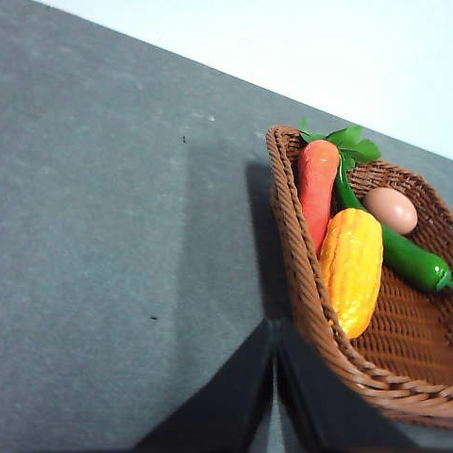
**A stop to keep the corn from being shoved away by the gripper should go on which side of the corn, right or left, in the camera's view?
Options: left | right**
right

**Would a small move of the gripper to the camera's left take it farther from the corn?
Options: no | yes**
yes

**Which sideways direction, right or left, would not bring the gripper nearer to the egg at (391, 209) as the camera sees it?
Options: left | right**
left

